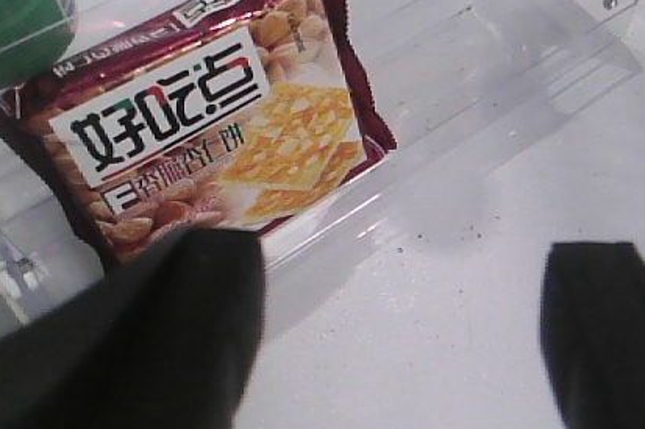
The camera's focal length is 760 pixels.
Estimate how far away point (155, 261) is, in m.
0.10
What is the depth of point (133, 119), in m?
0.29
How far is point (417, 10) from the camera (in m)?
0.48
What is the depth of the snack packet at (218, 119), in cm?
31.3
